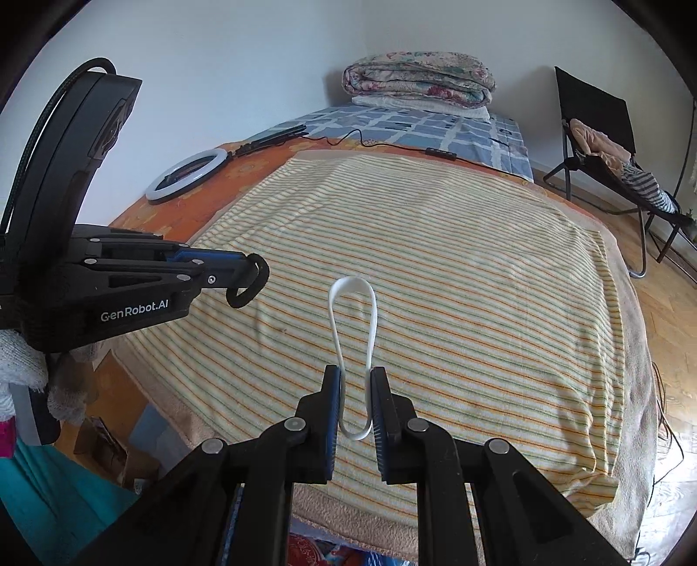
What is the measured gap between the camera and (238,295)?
0.160m

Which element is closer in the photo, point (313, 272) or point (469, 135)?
point (313, 272)

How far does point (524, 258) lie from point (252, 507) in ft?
1.080

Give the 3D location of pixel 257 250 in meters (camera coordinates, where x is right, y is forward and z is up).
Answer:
(-0.110, 0.297, 0.060)

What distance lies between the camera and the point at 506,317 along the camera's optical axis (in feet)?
0.723

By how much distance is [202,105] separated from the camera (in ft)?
2.003

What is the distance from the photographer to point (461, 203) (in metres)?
0.336

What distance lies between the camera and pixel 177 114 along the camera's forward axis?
0.555m

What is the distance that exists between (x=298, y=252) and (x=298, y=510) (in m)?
0.250

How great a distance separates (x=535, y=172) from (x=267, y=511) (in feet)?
6.000

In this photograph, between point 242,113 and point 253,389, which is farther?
point 242,113

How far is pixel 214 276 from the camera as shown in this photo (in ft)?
0.461

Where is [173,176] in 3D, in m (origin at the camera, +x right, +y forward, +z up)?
(-0.492, 0.564, 0.352)

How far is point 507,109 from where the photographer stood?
1086 mm

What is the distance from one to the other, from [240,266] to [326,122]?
36.27 inches

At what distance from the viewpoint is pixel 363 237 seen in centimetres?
29.8

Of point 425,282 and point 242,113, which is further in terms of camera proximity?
point 242,113

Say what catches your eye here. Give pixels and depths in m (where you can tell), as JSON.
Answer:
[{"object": "white wristband", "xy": [353, 314], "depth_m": 0.232}, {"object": "black hair band", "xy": [250, 287]}, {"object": "folding chair", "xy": [597, 109]}]
